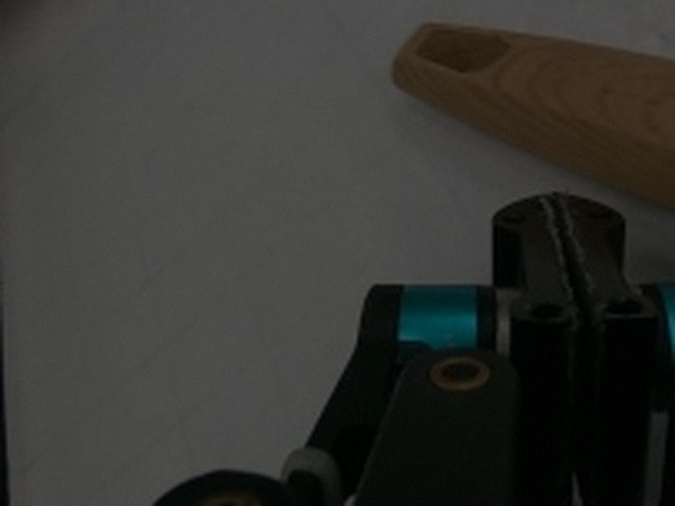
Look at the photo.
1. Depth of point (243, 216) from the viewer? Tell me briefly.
Estimated at 17.0cm.
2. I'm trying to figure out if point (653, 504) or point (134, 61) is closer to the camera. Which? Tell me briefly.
Point (653, 504) is closer.
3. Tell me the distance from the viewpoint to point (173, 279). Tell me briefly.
Somewhere near 17.7cm.
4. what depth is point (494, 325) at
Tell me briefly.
I'd say 7.9cm.
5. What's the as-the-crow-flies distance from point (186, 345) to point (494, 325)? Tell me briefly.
My estimate is 9.8cm.
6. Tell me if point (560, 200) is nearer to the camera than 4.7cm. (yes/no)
no
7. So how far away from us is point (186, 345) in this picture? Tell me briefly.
16.4cm.
